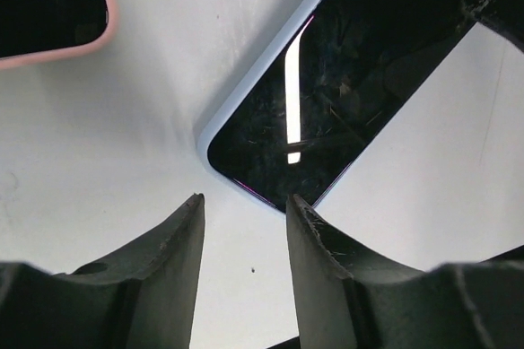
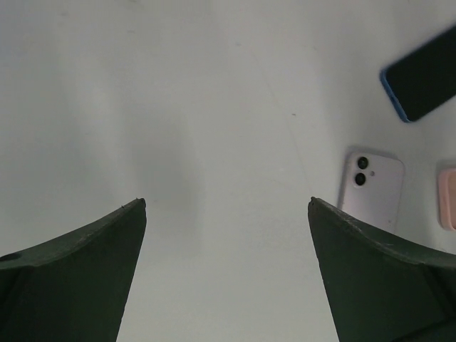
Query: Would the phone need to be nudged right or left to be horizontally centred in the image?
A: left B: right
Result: A
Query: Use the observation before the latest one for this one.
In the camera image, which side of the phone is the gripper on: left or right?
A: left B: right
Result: A
